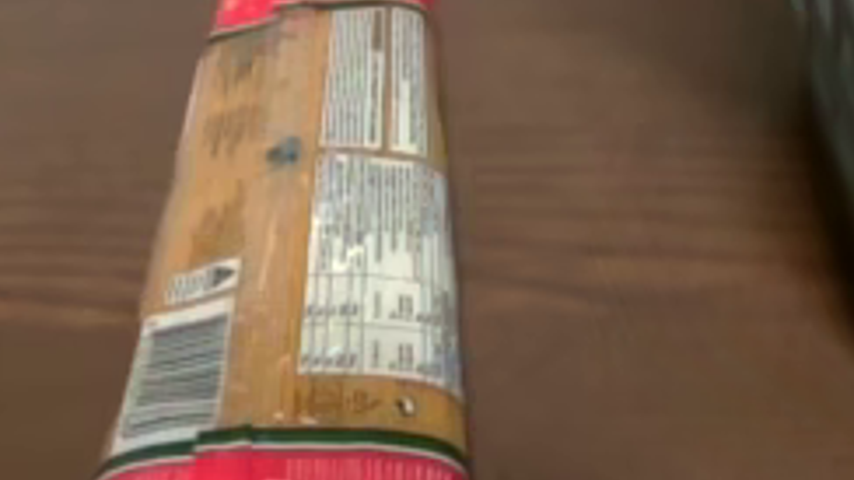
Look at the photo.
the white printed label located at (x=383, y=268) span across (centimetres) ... 4
